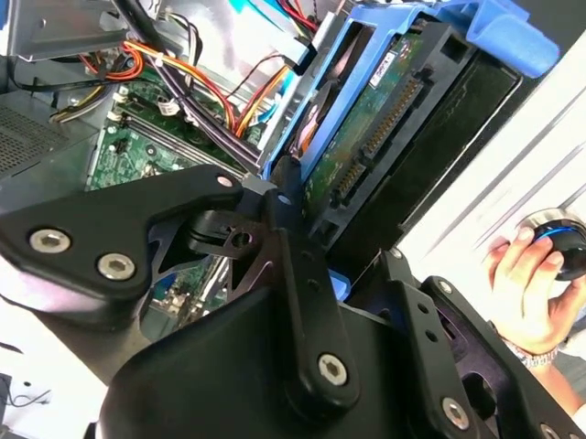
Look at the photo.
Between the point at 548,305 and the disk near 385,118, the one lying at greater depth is the point at 548,305.
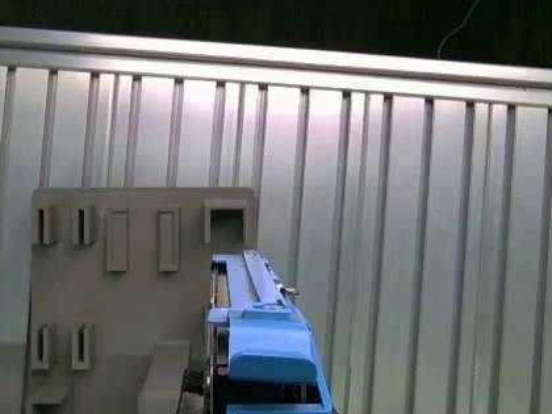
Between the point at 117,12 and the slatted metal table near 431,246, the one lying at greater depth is the point at 117,12.
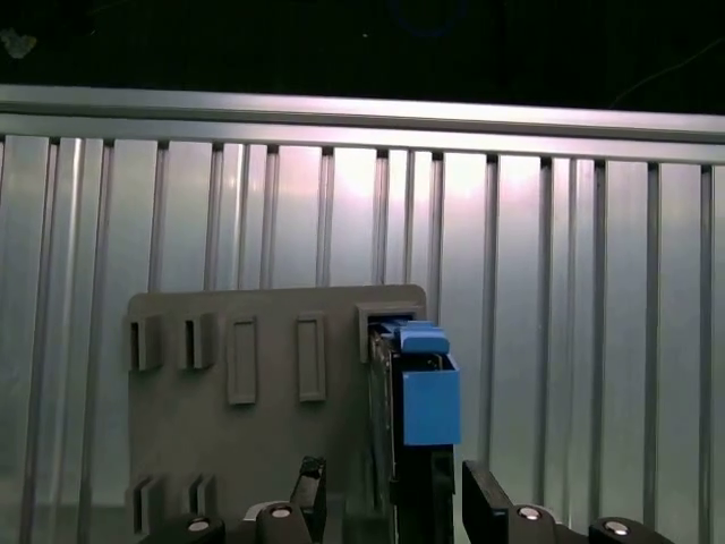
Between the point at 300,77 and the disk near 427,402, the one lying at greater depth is the point at 300,77.
